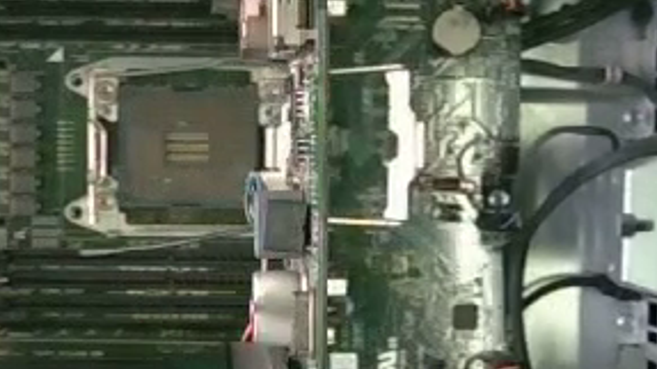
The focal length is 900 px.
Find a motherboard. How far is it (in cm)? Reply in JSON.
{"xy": [40, 264], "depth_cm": 38.3}
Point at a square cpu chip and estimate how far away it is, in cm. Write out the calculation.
Pixel: (186, 145)
Edges: (115, 145), (257, 145)
Apparent size = 257 - 115 = 142 px
Physical size ≈ 6.0 cm
Distance from the camera = focal length · physical size / apparent size = 900 · 6.0 / 142 = 38.0 cm
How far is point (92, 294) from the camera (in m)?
0.384
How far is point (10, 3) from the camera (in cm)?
37.7
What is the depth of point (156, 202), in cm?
38.4
